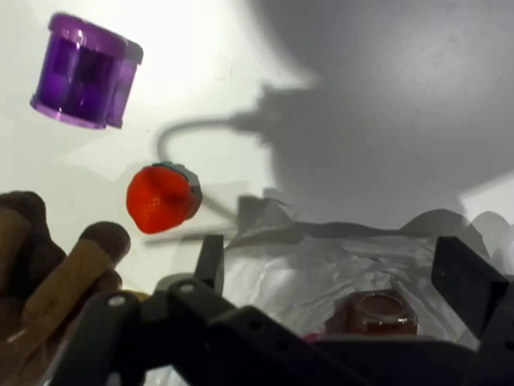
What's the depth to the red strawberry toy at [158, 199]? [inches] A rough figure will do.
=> 10 inches
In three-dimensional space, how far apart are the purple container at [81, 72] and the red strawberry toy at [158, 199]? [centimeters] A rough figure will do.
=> 9 centimeters
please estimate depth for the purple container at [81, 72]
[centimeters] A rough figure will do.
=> 24 centimeters
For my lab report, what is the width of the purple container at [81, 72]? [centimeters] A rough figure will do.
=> 6 centimeters
